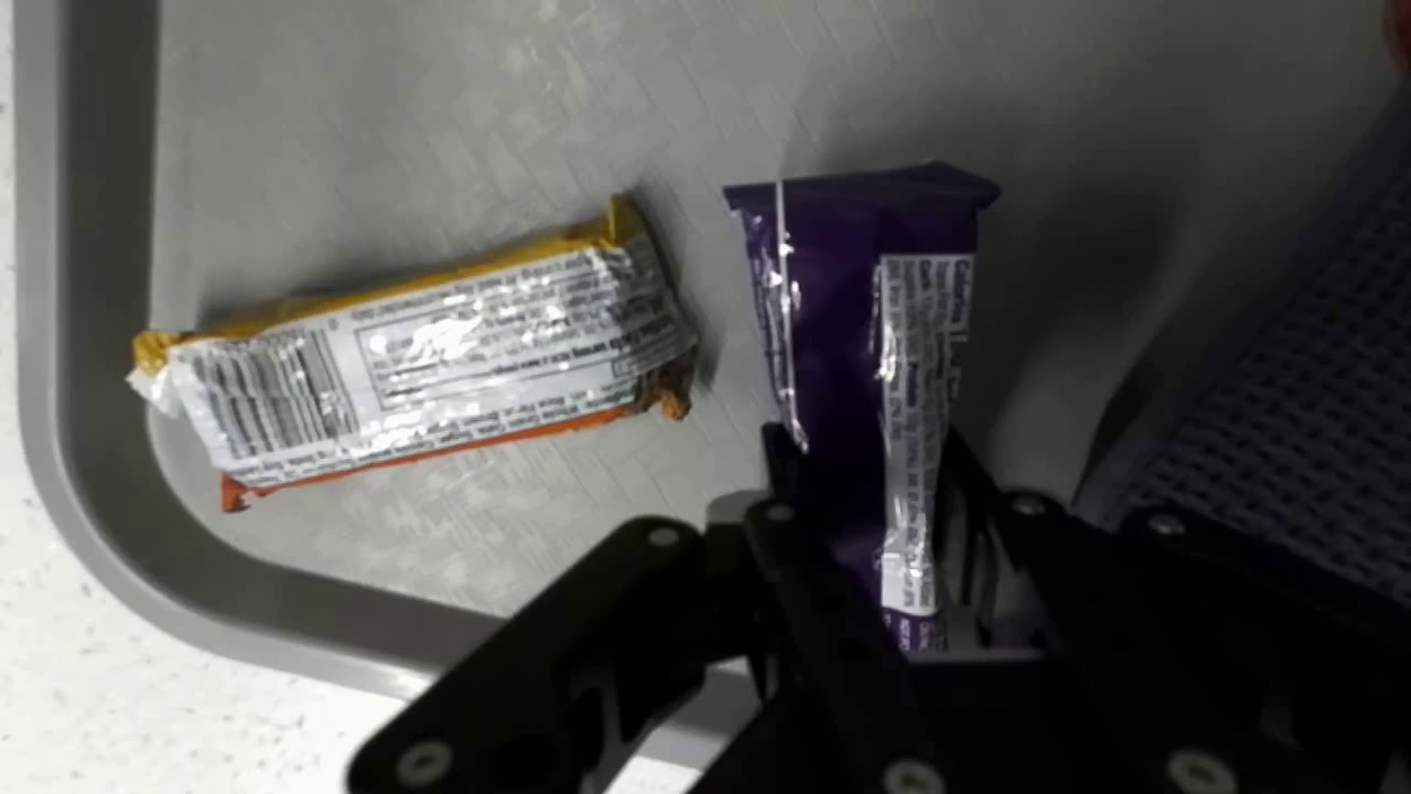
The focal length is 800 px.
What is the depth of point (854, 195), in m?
0.137
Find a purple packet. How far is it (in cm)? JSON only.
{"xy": [838, 297], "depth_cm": 14.0}
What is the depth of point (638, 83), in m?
0.177
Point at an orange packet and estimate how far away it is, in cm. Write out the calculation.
Position in the image: (441, 358)
Opposite edges: (198, 437), (679, 298)
Size in pixels = √((679 − 198)² + (437 − 298)²) = 501 px
Physical size ≈ 11.1 cm
Depth = focal length × physical size / size in pixels = 800 × 11.1 / 501 = 17.7 cm
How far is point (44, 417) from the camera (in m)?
0.190
